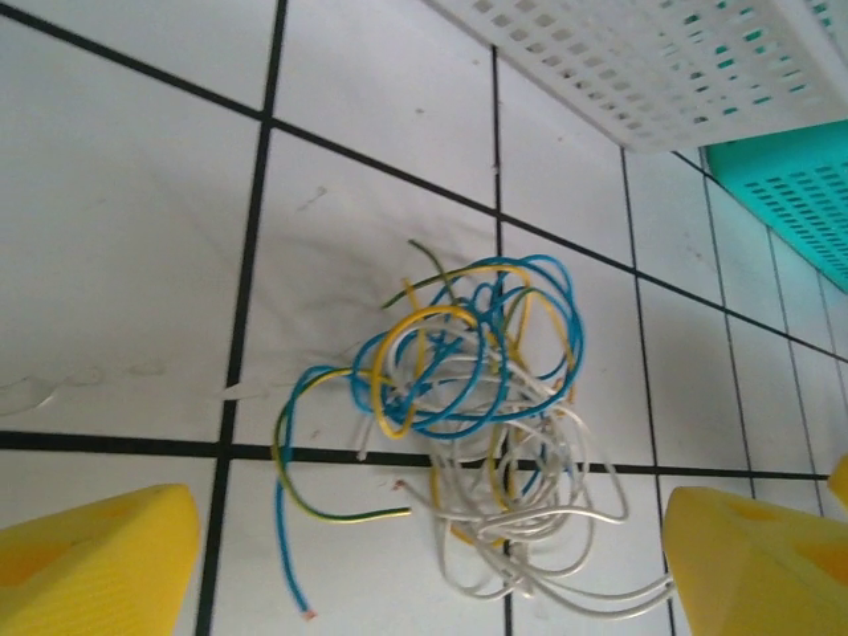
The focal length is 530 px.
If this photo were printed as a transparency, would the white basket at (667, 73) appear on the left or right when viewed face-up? Right.
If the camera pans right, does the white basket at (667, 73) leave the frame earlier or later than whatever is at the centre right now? Later.
